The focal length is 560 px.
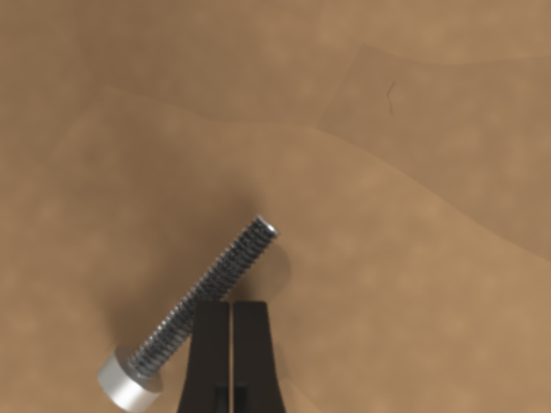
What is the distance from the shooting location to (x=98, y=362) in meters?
0.15

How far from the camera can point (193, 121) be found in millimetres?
158

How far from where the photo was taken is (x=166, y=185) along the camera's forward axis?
155mm

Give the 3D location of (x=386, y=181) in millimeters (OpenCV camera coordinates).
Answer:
(26, -6, 133)

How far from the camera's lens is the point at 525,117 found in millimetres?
125

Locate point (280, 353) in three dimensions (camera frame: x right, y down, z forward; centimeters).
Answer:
(0.1, 3.3, 13.0)

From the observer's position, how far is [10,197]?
0.18 meters

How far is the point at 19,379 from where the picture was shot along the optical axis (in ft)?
0.51

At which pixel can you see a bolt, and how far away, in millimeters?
(139,367), 130 millimeters

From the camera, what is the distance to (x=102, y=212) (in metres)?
0.16

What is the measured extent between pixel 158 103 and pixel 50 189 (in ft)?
0.15

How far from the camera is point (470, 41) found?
0.14 m
